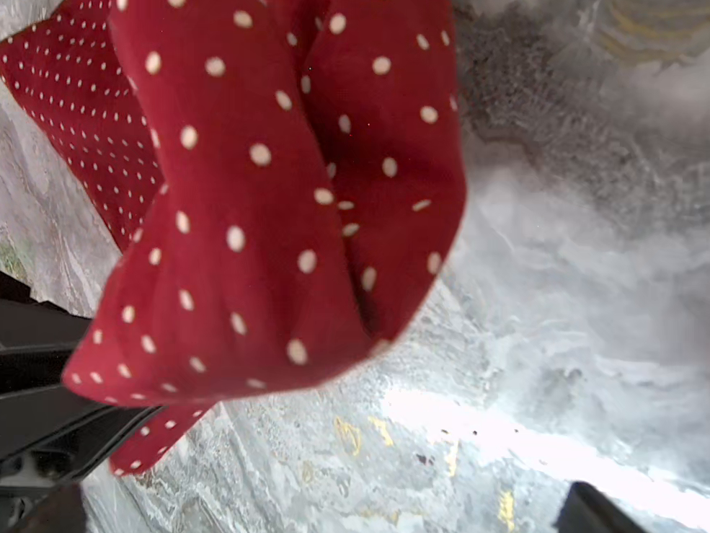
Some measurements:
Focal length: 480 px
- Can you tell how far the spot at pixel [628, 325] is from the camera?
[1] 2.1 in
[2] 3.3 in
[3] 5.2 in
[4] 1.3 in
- 3
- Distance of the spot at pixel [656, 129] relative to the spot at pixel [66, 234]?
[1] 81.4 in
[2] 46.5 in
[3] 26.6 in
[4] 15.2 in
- 4
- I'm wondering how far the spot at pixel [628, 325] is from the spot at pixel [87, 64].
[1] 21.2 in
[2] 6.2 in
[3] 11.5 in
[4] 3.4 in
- 3
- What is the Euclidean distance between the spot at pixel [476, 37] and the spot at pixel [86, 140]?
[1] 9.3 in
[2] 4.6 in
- 1
